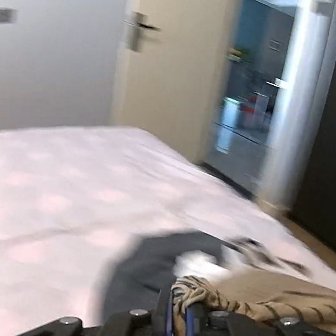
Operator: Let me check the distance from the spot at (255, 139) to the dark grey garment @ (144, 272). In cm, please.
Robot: approximately 366.0 cm
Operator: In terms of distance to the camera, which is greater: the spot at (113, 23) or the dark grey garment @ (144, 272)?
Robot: the spot at (113, 23)
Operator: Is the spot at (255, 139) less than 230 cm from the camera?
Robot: no
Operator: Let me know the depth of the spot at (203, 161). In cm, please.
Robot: approximately 260.4 cm
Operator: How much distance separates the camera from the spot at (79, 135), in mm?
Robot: approximately 1199 mm
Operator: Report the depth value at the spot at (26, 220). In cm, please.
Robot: approximately 60.9 cm
